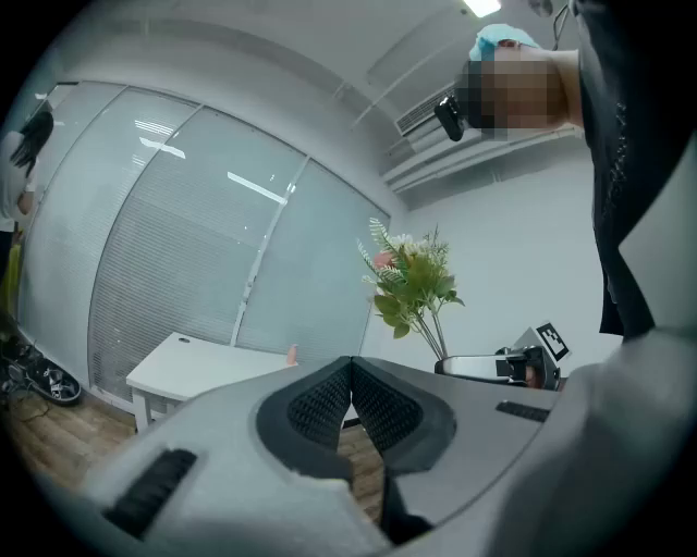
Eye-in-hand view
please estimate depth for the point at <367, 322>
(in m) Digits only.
1.58
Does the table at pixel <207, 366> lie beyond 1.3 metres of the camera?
No
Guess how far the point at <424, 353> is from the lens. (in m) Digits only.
1.21
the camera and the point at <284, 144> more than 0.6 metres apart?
Yes
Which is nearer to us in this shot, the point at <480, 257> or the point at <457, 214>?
point at <480, 257>
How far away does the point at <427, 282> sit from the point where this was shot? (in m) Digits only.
0.21
